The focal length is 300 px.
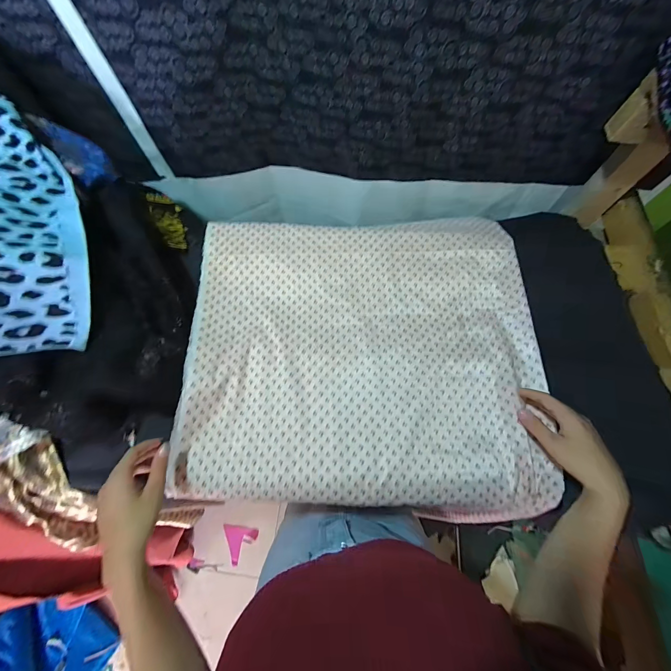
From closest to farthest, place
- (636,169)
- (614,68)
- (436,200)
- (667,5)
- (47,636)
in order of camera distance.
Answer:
(667,5), (614,68), (636,169), (436,200), (47,636)

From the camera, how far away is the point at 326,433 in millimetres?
440

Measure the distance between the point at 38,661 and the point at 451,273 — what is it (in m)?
1.692

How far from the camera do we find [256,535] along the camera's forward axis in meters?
1.111

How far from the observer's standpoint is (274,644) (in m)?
0.277

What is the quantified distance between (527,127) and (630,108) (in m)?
0.156

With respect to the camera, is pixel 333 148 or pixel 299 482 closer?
pixel 299 482

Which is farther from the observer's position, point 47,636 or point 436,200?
point 47,636

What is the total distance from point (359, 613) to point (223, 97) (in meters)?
0.782

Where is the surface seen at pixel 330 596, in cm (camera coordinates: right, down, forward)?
(-0.5, 26.7, 30.5)

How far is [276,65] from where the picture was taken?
0.497 m

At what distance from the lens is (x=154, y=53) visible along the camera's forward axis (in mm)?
466

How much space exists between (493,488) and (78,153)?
30.74 inches

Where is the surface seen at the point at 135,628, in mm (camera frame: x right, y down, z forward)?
(-201, 295, 300)

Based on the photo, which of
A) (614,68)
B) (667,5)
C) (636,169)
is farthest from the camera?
(636,169)

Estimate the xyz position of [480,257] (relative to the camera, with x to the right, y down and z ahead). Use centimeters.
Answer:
(26.7, -14.4, 54.9)

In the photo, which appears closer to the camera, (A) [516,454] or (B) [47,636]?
(A) [516,454]

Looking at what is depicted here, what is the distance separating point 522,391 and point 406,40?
54.7cm

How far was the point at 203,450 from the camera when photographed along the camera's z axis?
0.430 metres

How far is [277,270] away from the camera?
0.545 metres

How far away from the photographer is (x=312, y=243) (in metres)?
0.560

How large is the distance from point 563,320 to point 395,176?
45.9 centimetres

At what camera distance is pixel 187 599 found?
102.5 cm
